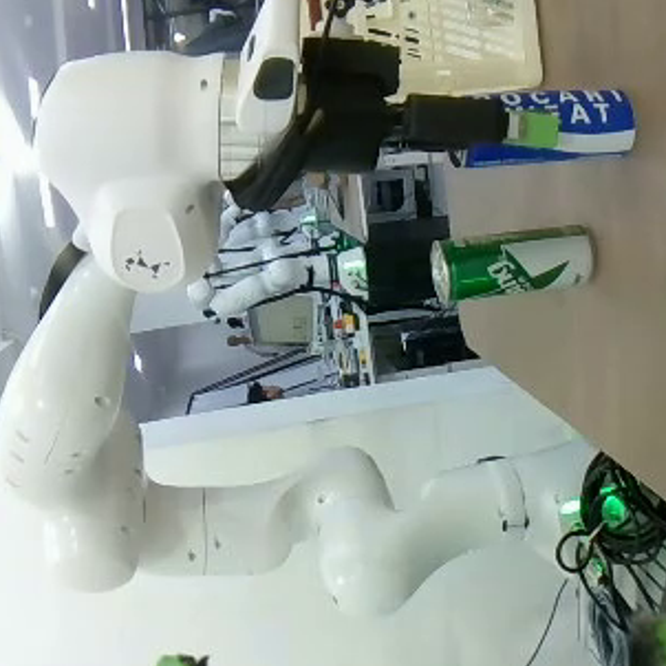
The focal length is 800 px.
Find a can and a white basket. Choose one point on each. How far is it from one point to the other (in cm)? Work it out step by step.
Can: at (534, 261), depth ~ 64.2 cm
White basket: at (453, 7), depth ~ 63.6 cm
Gap in the image plane ~ 24.4 cm
Depth gap = 64.2 - 63.6 = 0.6 cm
Distance = sqrt(gap in the image plane**2 + depth gap**2) = sqrt(24.4**2 + 0.6**2) = 24.4 cm
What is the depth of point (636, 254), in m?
0.59
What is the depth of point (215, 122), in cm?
45.2
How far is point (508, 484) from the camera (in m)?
0.99
